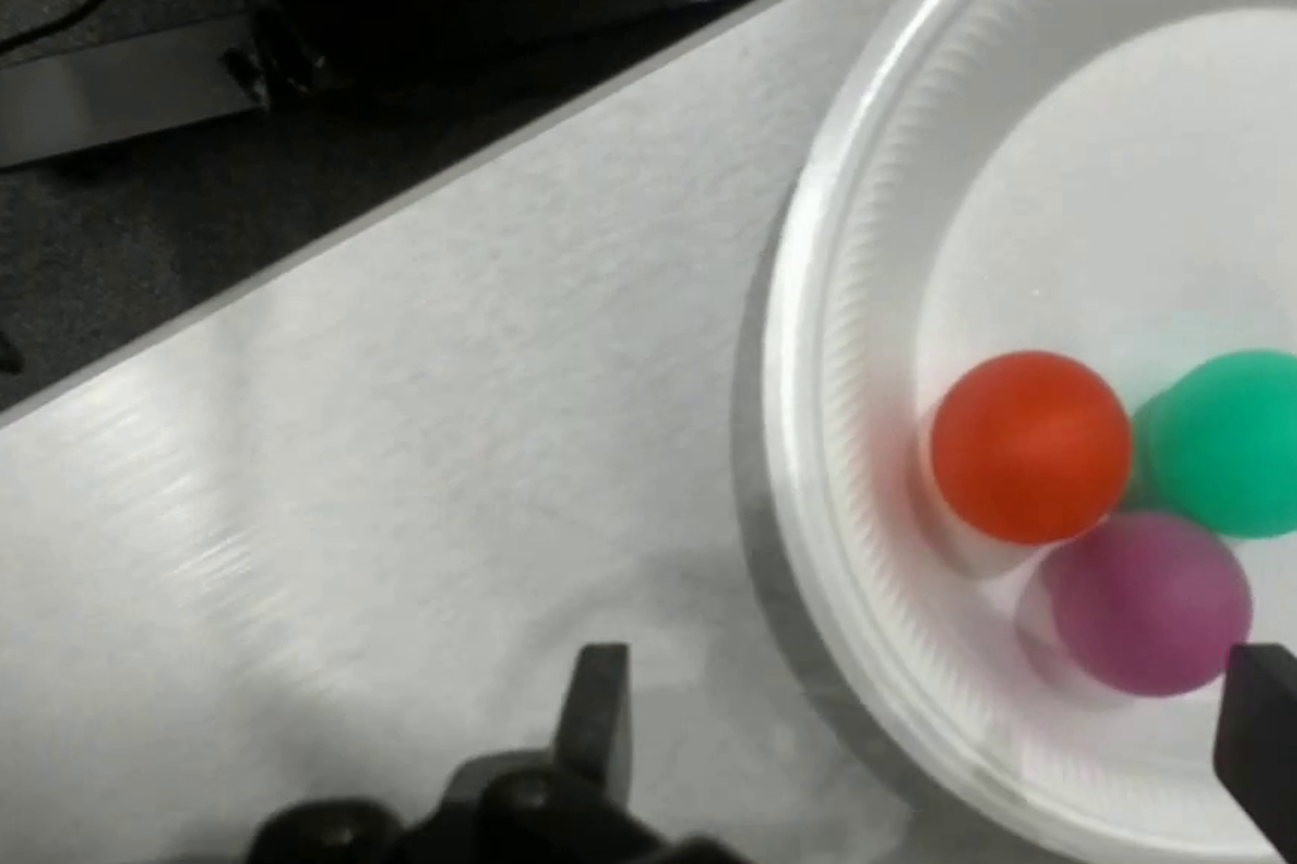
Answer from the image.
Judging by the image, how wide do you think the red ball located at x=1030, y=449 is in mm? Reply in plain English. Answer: That'd be about 37 mm.
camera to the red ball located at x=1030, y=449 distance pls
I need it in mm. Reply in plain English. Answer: Somewhere near 203 mm.
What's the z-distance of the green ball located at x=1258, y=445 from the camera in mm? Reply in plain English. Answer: 212 mm or so.
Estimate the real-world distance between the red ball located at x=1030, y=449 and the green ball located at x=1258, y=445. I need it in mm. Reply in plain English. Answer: About 47 mm apart.
